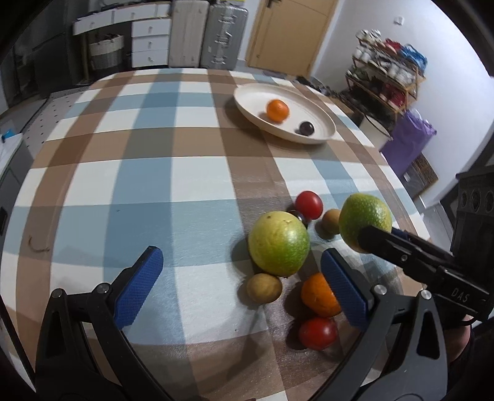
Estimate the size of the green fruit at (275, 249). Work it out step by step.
Physical span ≈ 4.7 cm
Edge pixels: (265, 271), (292, 215)
Span in the image = √((292 - 265)² + (271 - 215)²) = 62 px
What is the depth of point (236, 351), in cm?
10.9
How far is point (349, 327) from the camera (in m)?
0.131
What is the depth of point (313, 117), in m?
0.358
